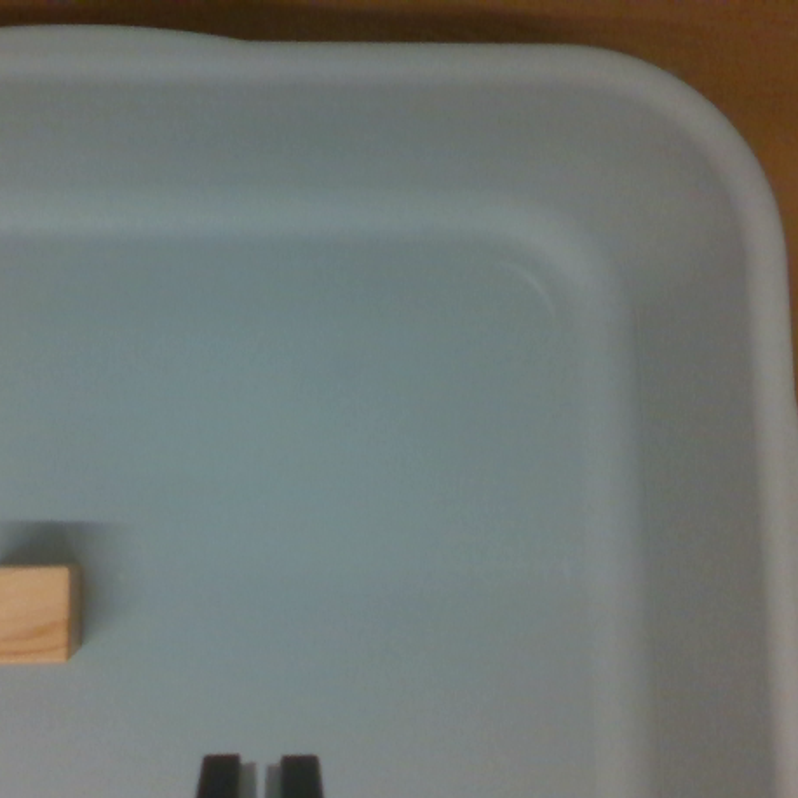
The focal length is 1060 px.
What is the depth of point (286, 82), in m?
0.46
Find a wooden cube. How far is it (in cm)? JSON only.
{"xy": [25, 614], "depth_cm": 49.3}
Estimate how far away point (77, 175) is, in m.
0.54
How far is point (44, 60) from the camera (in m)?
0.46
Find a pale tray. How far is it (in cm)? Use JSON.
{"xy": [675, 140], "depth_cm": 47.6}
